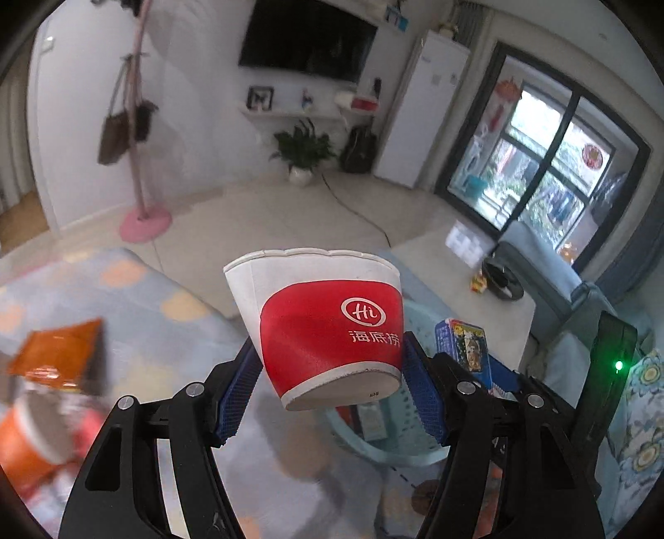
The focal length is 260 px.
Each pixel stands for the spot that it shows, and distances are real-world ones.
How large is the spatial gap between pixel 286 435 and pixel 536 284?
1.778 m

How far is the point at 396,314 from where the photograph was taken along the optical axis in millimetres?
108

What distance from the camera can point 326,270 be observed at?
0.108 m

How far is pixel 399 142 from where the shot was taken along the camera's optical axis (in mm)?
2201

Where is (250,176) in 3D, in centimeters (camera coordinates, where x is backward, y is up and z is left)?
(-180.6, 75.6, 62.3)

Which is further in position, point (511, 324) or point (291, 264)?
point (511, 324)

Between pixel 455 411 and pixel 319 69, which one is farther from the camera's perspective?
pixel 319 69

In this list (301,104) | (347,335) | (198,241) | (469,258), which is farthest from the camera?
(301,104)

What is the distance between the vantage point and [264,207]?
5.352 feet

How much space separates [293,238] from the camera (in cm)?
149.5

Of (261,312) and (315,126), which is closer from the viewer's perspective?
(261,312)

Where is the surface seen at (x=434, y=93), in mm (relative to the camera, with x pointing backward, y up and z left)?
(-1784, 1677, -952)

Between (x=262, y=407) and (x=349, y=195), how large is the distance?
2068 mm

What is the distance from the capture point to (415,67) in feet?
5.395

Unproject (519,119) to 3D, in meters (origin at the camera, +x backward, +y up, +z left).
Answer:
(-2.445, 2.272, -2.752)

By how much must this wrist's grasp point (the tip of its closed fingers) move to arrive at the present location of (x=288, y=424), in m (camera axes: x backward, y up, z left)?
(-0.032, -0.075, 0.032)

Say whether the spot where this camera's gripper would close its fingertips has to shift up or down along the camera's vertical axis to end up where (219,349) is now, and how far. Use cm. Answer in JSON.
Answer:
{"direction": "down", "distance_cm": 2.6}

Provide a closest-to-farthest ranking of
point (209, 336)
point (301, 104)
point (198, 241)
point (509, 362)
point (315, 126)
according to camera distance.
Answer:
point (209, 336), point (509, 362), point (198, 241), point (301, 104), point (315, 126)

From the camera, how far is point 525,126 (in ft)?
7.977

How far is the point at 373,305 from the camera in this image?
0.103 metres

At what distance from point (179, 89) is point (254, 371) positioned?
65.14 inches

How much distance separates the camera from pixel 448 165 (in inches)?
100.81

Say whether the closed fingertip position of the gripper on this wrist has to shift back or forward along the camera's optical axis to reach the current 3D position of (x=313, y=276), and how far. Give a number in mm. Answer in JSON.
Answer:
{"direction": "back", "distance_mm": 25}

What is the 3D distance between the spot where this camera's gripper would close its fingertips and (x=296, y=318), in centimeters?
4.3

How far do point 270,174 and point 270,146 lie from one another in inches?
9.98

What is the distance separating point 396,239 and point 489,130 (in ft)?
9.588

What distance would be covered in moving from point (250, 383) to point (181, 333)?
132 millimetres
